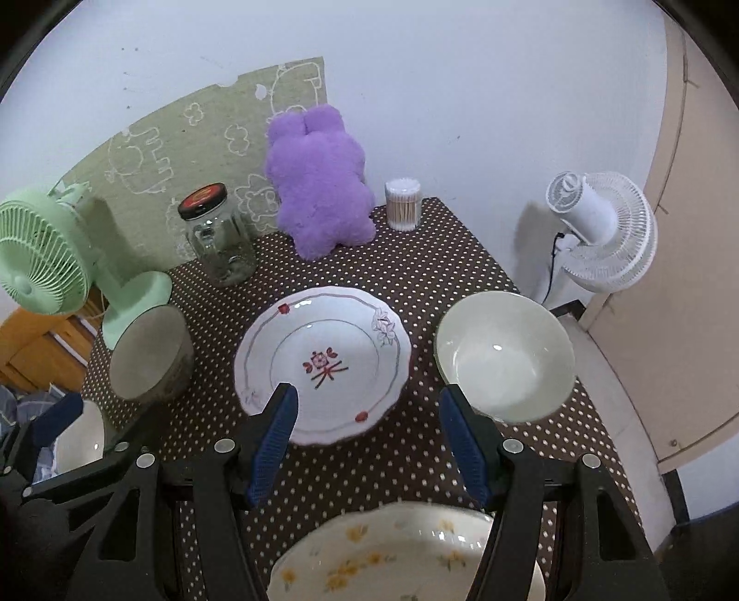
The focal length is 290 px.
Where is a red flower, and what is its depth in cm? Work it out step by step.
Location: (324, 361)
Edges: (309, 373), (337, 358)
Span in pixels = √((337 − 309)² + (373 − 358)²) = 32 px
Real span ≈ 3.2 cm
Distance = focal length × real span ÷ span in pixels = 290 × 3.2 ÷ 32 = 29.0 cm
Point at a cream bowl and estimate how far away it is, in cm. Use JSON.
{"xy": [505, 356], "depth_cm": 24.8}
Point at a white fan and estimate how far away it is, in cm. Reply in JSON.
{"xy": [600, 231], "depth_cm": 40.7}
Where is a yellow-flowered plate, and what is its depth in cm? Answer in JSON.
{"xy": [392, 555], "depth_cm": 14.4}
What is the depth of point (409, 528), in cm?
14.7
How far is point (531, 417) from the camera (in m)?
0.17
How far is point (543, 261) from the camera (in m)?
0.76
